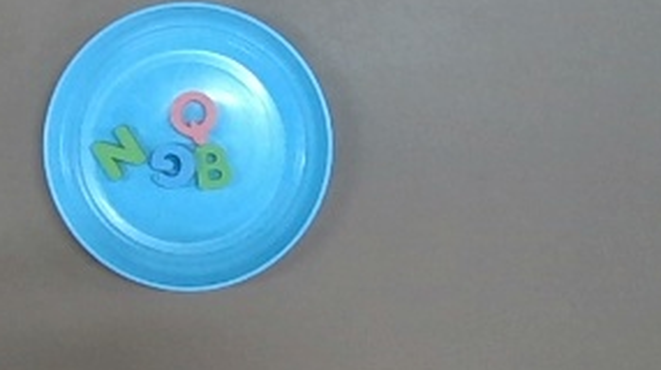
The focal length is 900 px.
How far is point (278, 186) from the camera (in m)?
0.626
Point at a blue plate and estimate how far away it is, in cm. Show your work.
Pixel: (248, 239)
Endpoints: (42, 146), (333, 146)
Span in pixels = 333 - 42 = 291 px
Real span: about 20.0 cm
Distance from the camera = focal length * real span / span in pixels = 900 * 20.0 / 291 = 61.9 cm
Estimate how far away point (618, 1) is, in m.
0.627
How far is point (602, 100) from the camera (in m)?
0.631
